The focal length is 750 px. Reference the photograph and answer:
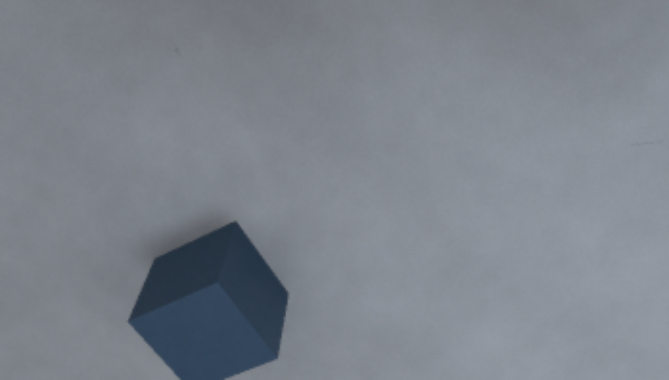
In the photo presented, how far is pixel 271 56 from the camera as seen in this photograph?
0.24 m

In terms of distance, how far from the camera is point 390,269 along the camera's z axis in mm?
282

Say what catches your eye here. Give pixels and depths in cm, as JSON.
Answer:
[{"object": "cube", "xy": [211, 308], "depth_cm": 24.8}]

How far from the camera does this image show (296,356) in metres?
0.31

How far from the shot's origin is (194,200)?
0.893ft

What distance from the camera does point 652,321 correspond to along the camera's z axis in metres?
0.29

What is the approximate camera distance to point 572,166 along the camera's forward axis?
0.26m
